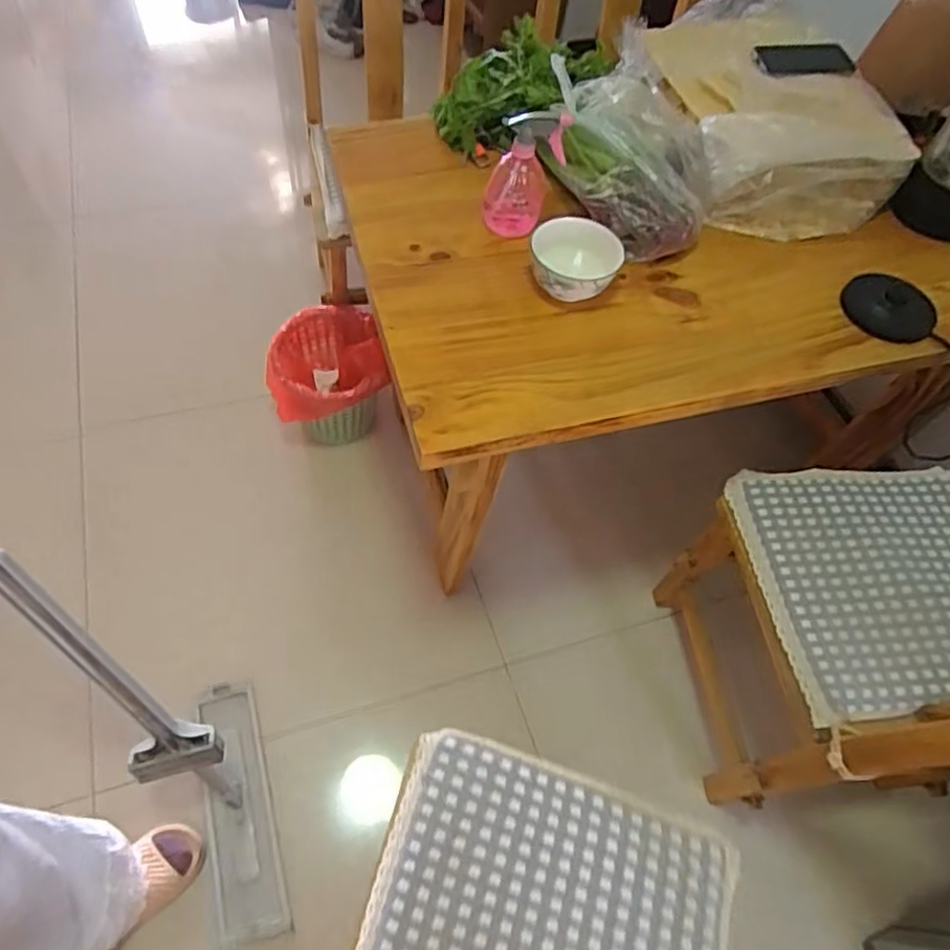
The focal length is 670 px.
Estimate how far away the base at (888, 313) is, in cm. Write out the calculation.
Edges: (839, 293), (937, 324)
Actual span ~ 14.7 cm
Span in the image = sqrt((937 - 839)**2 + (324 - 293)**2) = 103 px
Distance = focal length * actual span / span in the image = 670 * 14.7 / 103 = 95.6 cm
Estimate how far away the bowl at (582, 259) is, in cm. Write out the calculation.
Edges: (531, 259), (625, 259)
Actual span ~ 13.1 cm
Span in the image = 625 - 531 = 94 px
Distance = focal length * actual span / span in the image = 670 * 13.1 / 94 = 93.4 cm
